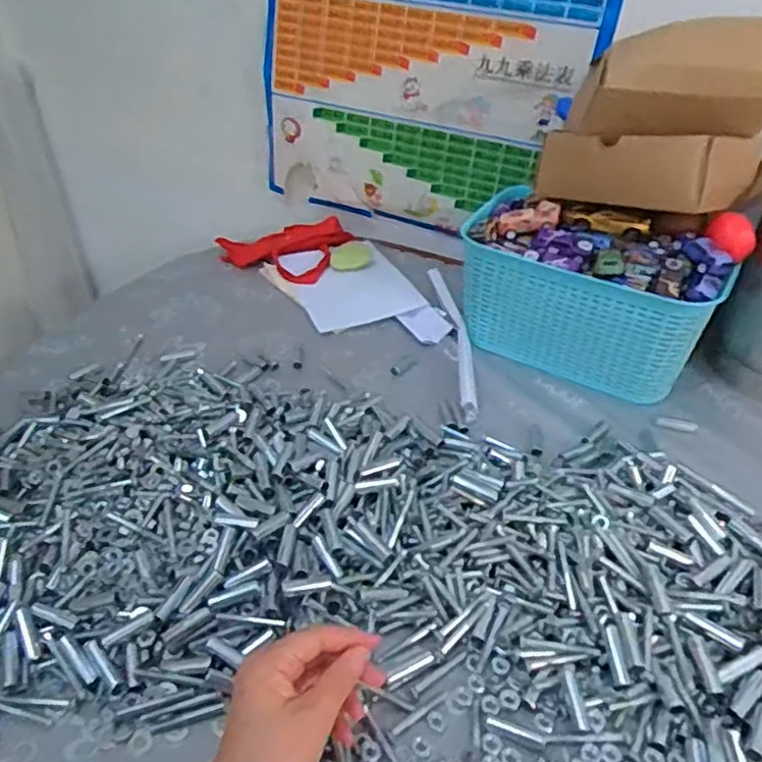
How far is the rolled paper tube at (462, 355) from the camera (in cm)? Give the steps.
Endpoints: (437, 269), (475, 420)
Real span ≈ 19.0 cm
Span in the image = √((475 − 437)² + (420 − 269)²) = 156 px
Focal length ≈ 680 px
Depth = focal length × real span ÷ span in the image = 680 × 19.0 ÷ 156 = 82.8 cm
